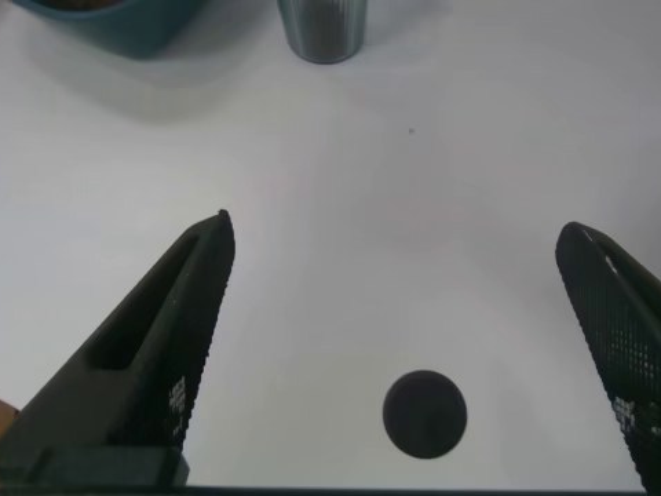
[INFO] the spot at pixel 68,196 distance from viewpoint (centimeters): 37
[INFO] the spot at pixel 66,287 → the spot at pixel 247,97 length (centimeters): 21
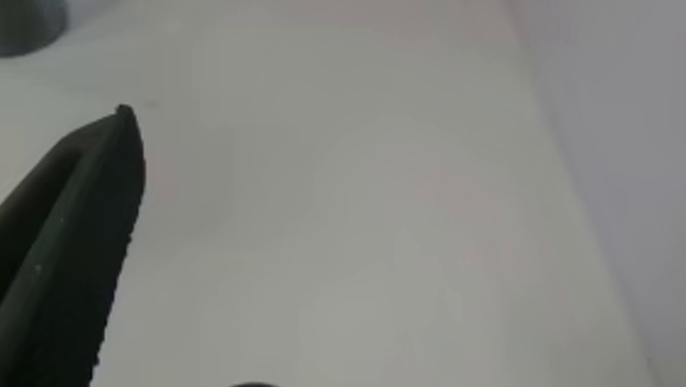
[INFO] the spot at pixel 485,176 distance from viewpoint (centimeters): 46
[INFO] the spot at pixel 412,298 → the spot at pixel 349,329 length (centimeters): 4
